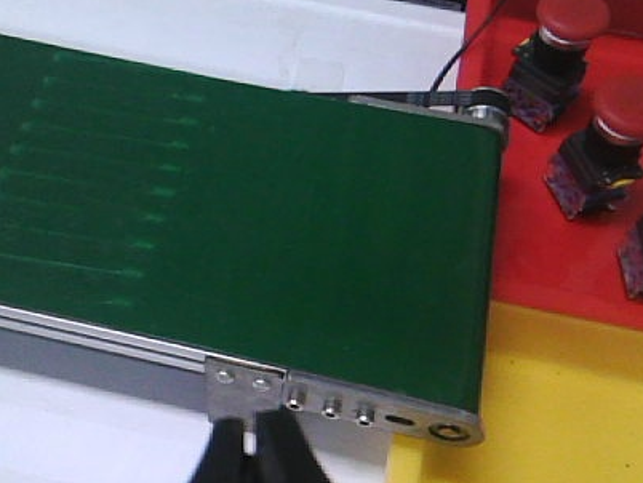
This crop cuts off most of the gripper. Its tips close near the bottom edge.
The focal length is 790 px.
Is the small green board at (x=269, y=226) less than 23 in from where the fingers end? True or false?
true
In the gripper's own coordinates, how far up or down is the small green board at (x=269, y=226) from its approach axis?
down: 1.5 in
